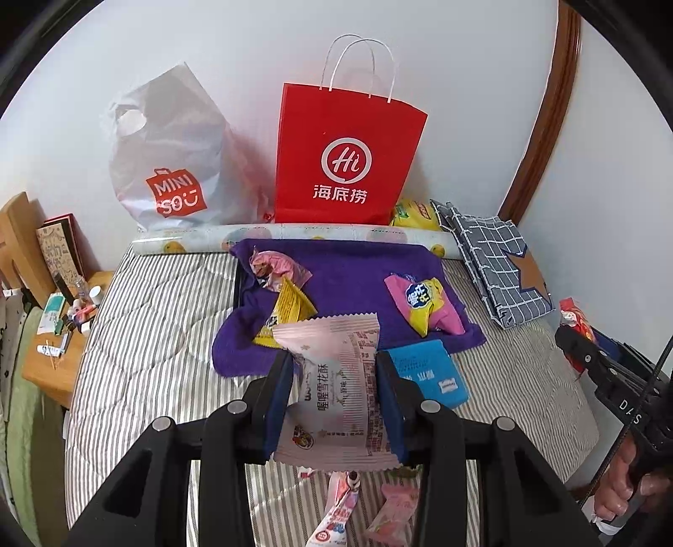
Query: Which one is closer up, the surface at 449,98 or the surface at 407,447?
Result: The surface at 407,447
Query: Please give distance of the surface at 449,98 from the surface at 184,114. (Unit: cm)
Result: 53.0 centimetres
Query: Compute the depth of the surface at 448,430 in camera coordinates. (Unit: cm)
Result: 6.1 centimetres
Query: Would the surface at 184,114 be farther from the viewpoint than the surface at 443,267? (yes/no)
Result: No
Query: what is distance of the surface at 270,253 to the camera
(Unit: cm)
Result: 35.0 centimetres
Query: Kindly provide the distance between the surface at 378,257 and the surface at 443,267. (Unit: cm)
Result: 15.5 centimetres
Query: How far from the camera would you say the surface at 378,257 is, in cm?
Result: 45.6 centimetres
